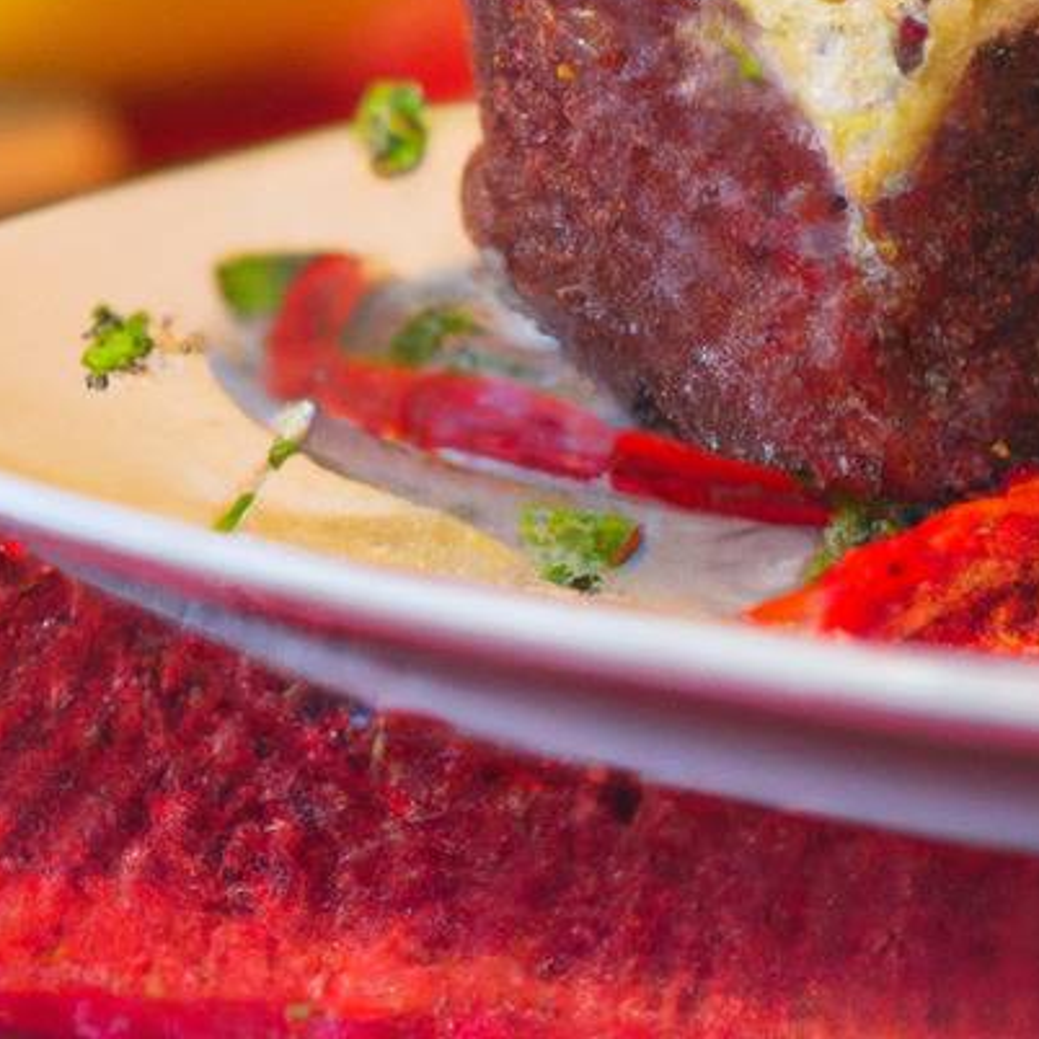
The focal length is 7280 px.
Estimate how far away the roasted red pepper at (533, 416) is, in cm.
44.4
